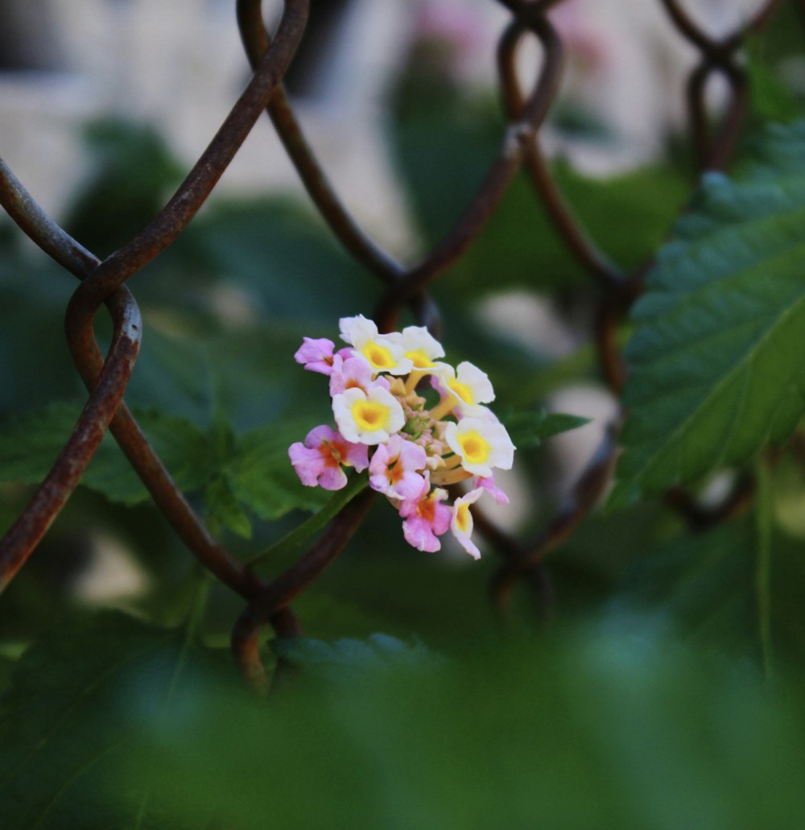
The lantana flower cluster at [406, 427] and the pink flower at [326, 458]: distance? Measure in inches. 0.6 inches.
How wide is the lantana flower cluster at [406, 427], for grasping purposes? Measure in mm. 34 millimeters.
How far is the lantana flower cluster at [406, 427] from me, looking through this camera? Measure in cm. 20.0 centimeters.
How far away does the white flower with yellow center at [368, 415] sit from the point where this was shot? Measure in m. 0.189 meters.
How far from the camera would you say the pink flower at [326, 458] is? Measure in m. 0.190 meters.
